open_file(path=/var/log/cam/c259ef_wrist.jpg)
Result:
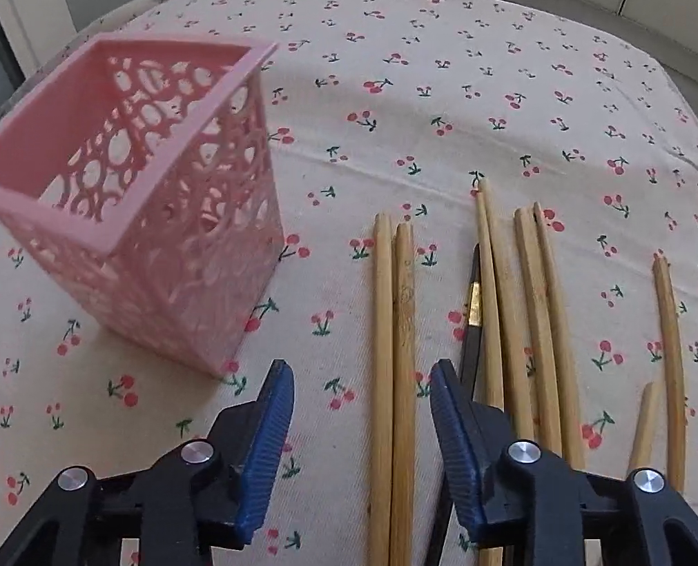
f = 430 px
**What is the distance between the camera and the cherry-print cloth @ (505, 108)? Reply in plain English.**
About 26.4 centimetres.

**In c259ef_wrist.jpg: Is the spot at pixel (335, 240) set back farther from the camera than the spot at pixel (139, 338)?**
yes

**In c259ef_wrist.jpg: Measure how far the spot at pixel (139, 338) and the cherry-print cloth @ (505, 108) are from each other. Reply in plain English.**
Roughly 26.5 centimetres.

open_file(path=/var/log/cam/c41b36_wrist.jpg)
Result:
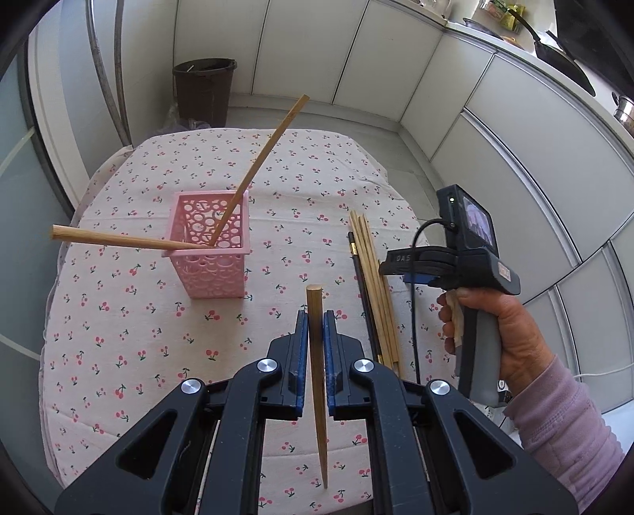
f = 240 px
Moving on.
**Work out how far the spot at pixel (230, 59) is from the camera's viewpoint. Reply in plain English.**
Somewhere near 70.5 centimetres.

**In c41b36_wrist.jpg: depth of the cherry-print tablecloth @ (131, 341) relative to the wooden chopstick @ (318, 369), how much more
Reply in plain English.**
About 8.9 centimetres further away.

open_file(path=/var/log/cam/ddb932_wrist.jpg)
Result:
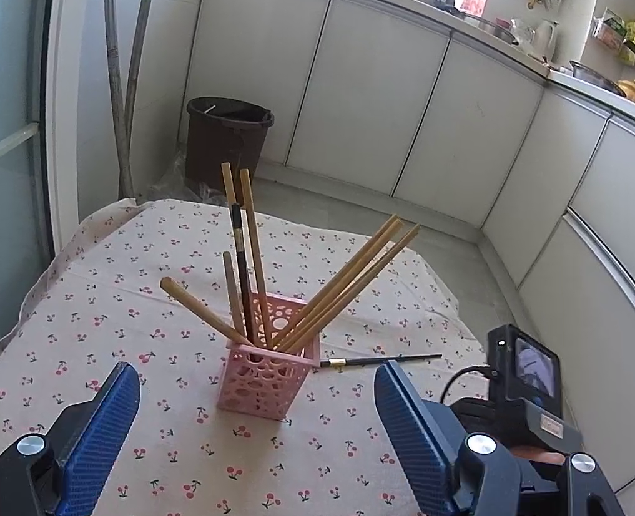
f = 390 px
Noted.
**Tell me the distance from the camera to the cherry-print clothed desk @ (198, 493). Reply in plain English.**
Approximately 26.6 centimetres.

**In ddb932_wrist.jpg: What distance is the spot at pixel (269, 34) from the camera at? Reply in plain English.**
105.7 centimetres.

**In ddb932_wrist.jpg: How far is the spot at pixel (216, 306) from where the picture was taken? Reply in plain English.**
I'd say 45.2 centimetres.

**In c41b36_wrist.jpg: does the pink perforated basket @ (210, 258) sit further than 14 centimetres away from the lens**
yes

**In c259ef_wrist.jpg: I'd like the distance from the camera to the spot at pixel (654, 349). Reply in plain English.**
Roughly 18.8 centimetres.

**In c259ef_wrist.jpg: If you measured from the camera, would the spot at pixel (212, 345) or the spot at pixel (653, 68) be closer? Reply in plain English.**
the spot at pixel (212, 345)

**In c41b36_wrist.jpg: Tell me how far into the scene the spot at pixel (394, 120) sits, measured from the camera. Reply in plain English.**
Estimated at 114.6 centimetres.

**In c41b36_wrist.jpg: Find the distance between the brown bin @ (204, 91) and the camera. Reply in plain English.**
The brown bin @ (204, 91) sits about 65.7 centimetres away.

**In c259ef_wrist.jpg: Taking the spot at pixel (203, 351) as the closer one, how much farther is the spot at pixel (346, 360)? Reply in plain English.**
Around 2.9 centimetres, I think.

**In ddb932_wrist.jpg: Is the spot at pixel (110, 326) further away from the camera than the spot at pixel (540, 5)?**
no

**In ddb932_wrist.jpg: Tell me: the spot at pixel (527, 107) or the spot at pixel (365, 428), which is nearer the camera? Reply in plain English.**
That's the spot at pixel (365, 428).

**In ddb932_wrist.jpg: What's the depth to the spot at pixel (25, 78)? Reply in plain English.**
28.3 centimetres.

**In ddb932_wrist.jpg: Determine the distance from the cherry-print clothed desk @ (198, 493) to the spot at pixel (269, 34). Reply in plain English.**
Approximately 119.8 centimetres.

